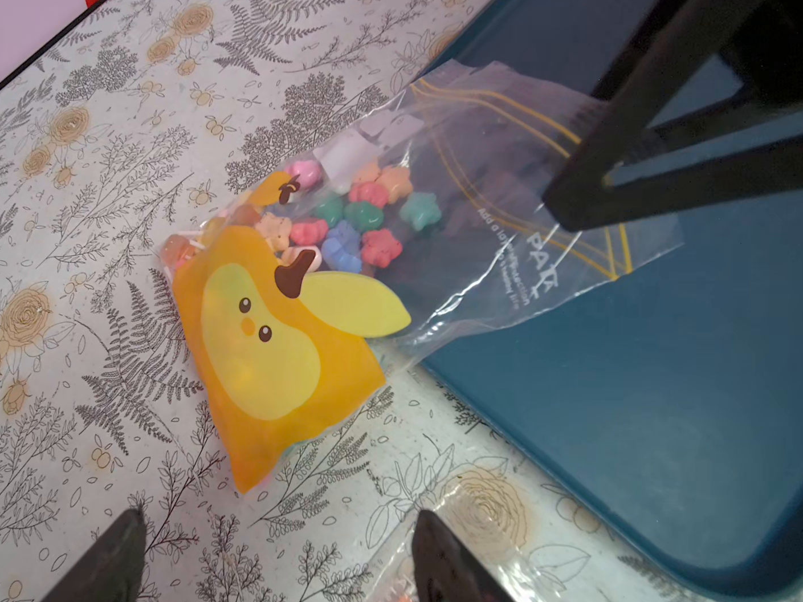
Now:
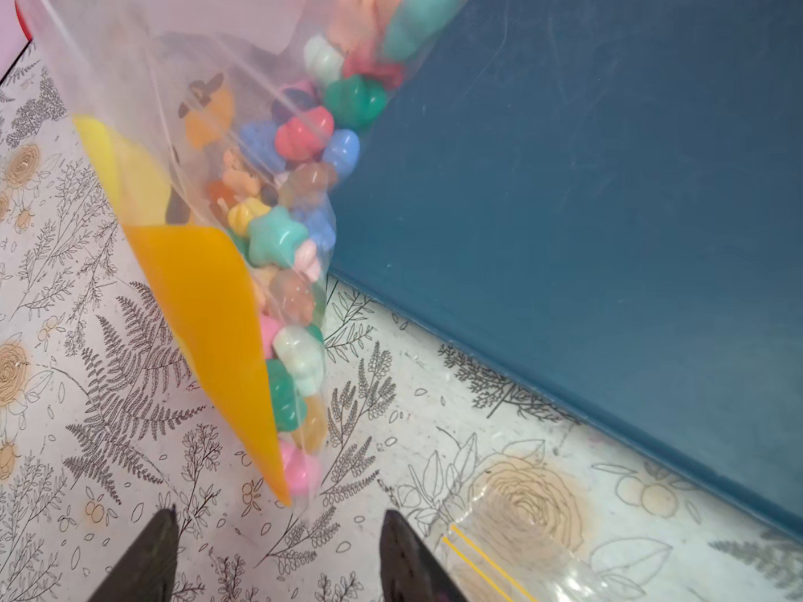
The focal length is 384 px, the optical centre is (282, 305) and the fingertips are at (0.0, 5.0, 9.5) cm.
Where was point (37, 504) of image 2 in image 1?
[42, 442]
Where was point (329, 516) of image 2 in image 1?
[320, 493]
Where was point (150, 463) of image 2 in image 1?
[161, 423]
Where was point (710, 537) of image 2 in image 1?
[619, 552]
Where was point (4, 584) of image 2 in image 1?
out of view
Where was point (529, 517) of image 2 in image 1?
[487, 517]
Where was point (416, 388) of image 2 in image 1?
[410, 399]
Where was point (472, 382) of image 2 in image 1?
[457, 402]
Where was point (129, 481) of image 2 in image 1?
[139, 436]
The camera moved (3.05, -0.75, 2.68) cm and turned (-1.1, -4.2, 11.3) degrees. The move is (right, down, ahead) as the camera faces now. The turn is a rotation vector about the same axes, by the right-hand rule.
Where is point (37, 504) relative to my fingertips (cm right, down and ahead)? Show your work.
Match in image 1: (42, 442)
Lens distortion: small
Corrected for the turn = (42, 442) rotated by (1.1, 4.2, -11.3) degrees = (110, 468)
Parallax in x = 110 - 37 = 73 px
Pixels from centre = 110 - 282 = -172 px
Depth = (focal length · move right - pixels from centre · move ahead) / parallax = (384 · 3.05 - (-172) · 2.68) / 73 = (1171.2 - (-460.96)) / 73 = 1632.16 / 73 = 22.4 cm
Right of the camera ≈ -14.3 cm
Down from the camera ≈ 10.8 cm
From the fingertips = (right, down, depth) - fingertips = (-14.3, 10.8, 22.4) - (0.0, 5.0, 9.5) = (-14.3, 5.8, 12.9) cm
Would closing now pinch that exact spot? no
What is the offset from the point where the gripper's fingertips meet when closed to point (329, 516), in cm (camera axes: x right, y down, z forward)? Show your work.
Match in image 1: (320, 493)
Lens distortion: small
Corrected for the turn = (320, 493) rotated by (1.1, 4.2, -11.3) degrees = (384, 473)
Parallax in x = 384 - 329 = 55 px
Pixels from centre = 384 - 282 = 102 px
Depth = (focal length · move right - pixels from centre · move ahead) / parallax = (384 · 3.05 - 102 · 2.68) / 55 = (1171.2 - 273.36) / 55 = 897.84 / 55 = 16.3 cm
Right of the camera ≈ 2.0 cm
Down from the camera ≈ 8.4 cm
From the fingertips = (right, down, depth) - fingertips = (2.0, 8.4, 16.3) - (0.0, 5.0, 9.5) = (2.0, 3.4, 6.8) cm
Would closing now pinch that exact spot? no
